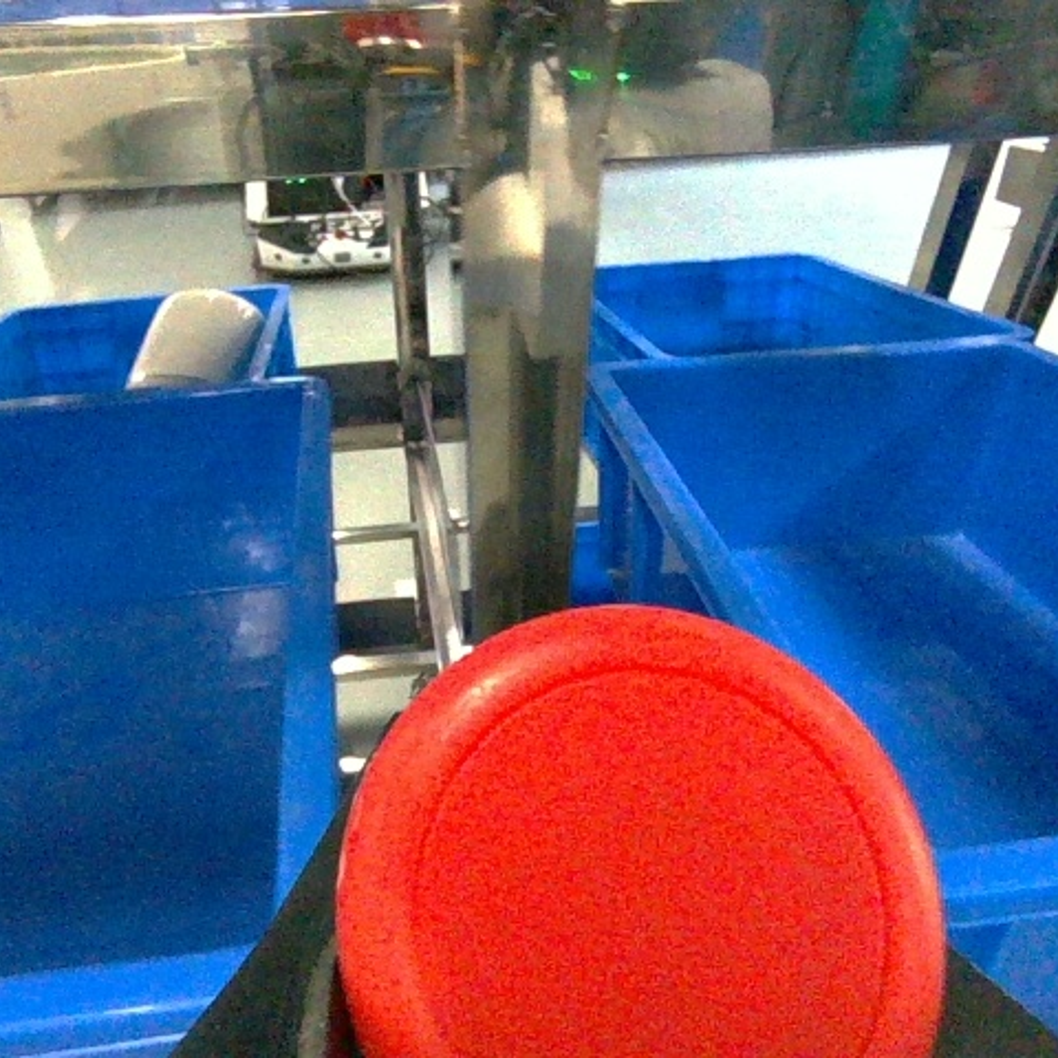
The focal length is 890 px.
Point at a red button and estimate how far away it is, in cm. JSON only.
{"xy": [642, 847], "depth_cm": 6.2}
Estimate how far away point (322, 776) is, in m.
0.314
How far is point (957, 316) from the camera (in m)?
0.828
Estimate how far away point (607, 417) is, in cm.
59.8
